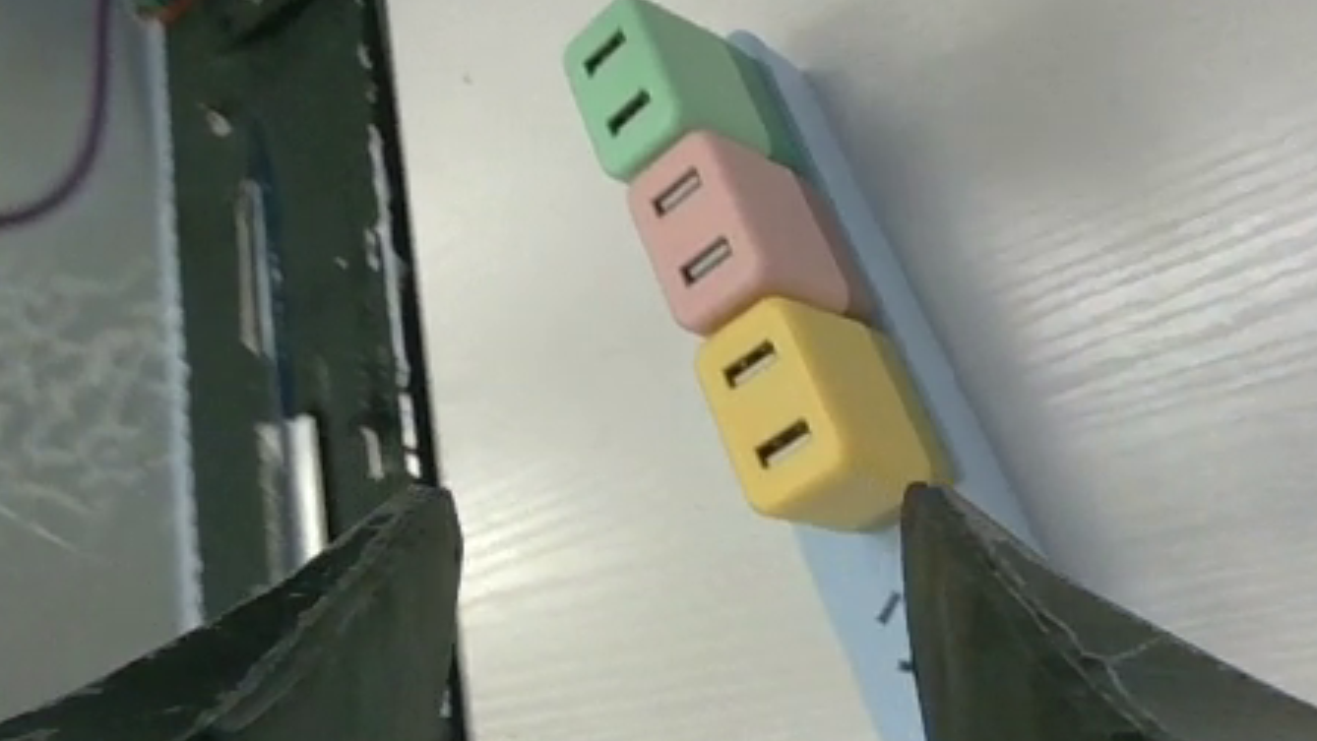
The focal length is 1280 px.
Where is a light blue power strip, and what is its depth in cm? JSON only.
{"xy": [854, 559], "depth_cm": 28.1}
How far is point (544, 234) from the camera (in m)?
0.390
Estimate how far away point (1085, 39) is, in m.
0.297
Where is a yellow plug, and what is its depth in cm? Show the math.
Position in the image: (810, 397)
Opposite edges: (763, 301), (871, 530)
Span in pixels = √((871 - 763)² + (530 - 301)²) = 253 px
Real span ≈ 5.1 cm
Distance from the camera = focal length × real span / span in pixels = 1280 × 5.1 / 253 = 25.8 cm
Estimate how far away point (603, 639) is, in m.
0.353
